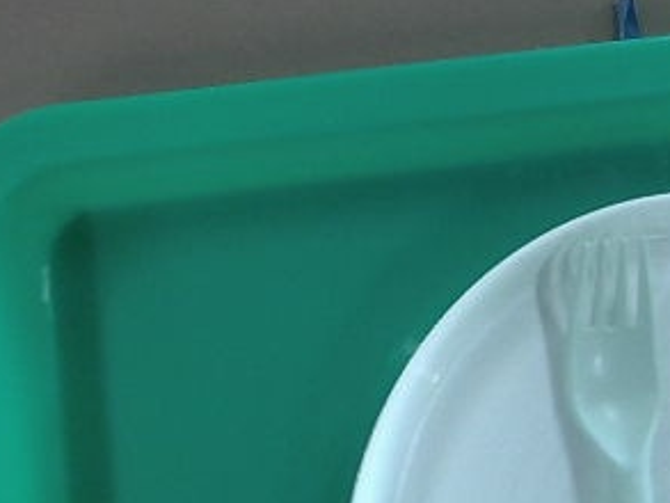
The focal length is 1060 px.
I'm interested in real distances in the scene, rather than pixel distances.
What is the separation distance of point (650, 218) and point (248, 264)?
0.349 feet

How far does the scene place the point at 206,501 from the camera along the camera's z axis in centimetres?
28.6

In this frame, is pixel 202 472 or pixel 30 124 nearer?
pixel 30 124

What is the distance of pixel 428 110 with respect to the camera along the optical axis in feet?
0.839

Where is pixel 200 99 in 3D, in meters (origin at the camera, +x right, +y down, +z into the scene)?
(-0.032, -0.036, 0.254)

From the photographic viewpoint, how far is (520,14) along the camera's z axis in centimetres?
29.1

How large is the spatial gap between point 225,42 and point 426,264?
8.2cm

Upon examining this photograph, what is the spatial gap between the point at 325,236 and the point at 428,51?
59 mm

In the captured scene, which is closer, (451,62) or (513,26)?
(451,62)

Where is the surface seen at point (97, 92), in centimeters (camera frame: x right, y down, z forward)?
(-6.4, -4.3, 28.8)

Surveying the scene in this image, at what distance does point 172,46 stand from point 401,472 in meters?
0.128

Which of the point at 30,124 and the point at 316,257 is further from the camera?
the point at 316,257

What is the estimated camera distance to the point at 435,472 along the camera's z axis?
10.99 inches

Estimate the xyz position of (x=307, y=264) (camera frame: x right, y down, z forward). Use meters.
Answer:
(-0.007, 0.003, 0.287)

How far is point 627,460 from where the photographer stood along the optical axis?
0.900 ft

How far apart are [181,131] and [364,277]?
66mm

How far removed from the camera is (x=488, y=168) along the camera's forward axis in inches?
11.36

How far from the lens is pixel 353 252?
288mm

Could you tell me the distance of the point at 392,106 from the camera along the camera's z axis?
10.06 inches

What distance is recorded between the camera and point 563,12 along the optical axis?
29.2 centimetres

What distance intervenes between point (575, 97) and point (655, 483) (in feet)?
0.347
